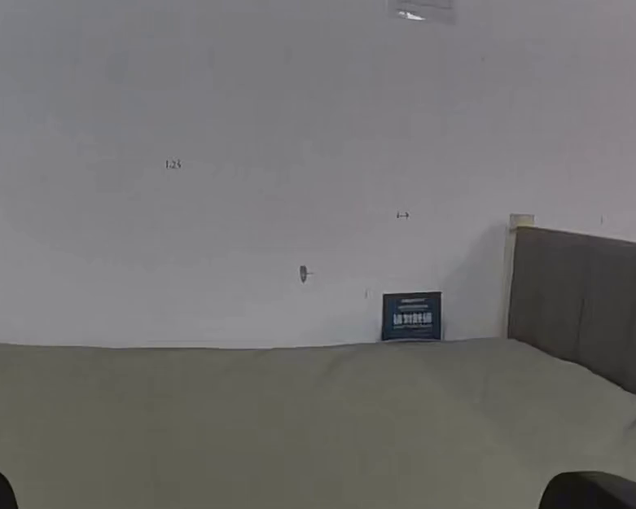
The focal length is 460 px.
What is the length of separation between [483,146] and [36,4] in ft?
4.270

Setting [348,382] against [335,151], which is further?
[335,151]

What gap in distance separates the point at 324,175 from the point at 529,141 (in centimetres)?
63.6

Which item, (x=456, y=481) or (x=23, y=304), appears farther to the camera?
(x=23, y=304)

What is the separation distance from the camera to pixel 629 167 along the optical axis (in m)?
1.350

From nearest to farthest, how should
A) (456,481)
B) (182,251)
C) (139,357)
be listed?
(456,481), (139,357), (182,251)

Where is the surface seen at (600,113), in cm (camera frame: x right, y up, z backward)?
(93.7, 45.5, -130.2)

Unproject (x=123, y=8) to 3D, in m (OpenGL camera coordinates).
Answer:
(-0.497, 0.641, -1.017)

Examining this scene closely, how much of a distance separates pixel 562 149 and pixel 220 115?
101.9 cm

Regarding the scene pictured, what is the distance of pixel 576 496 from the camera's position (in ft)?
0.240

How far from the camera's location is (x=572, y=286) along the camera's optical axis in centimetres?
93.3

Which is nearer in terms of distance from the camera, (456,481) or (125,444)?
(456,481)

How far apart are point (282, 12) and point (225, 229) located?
587mm

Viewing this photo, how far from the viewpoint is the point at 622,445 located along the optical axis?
570 millimetres

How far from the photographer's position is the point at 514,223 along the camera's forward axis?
1.215 meters

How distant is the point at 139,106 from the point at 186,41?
0.674ft

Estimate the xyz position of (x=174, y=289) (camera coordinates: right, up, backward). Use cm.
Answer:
(-36.1, -8.9, -112.7)

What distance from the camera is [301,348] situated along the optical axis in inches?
43.66

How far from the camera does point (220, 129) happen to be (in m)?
1.105

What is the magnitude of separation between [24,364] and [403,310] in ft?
3.174

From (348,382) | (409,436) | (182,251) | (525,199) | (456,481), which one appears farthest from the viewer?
(525,199)

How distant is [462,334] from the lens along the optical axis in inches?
50.66

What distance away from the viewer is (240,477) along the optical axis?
22.55 inches
